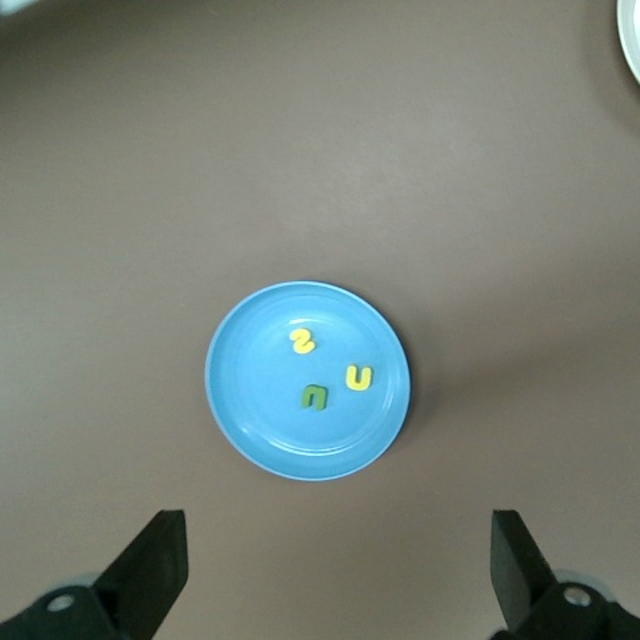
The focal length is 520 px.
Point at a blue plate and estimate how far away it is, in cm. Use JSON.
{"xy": [308, 379], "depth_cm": 51.2}
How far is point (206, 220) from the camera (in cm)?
49.9
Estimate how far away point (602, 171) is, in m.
0.462
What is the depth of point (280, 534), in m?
0.549
